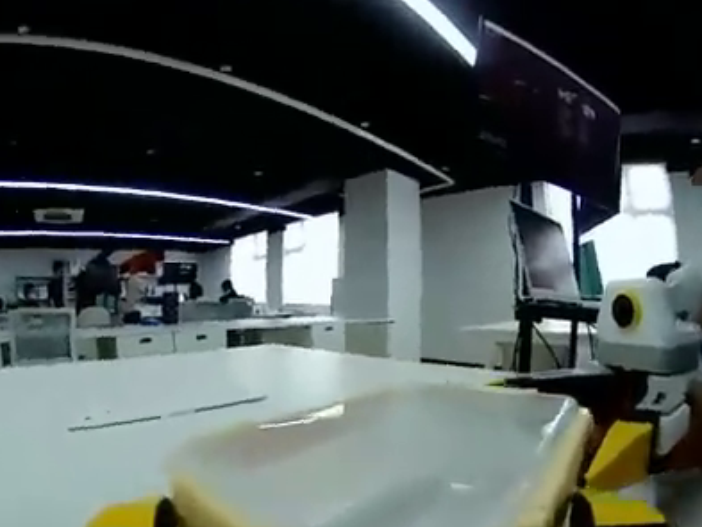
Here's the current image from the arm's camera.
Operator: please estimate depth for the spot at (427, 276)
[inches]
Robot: 208.6 inches
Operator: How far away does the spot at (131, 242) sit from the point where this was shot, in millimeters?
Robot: 6134 millimeters
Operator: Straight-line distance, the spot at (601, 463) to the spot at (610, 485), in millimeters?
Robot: 10 millimeters
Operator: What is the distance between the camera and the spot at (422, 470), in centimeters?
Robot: 23.6 centimeters
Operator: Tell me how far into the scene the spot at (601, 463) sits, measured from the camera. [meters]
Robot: 0.098 meters
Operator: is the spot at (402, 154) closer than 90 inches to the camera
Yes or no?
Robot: no
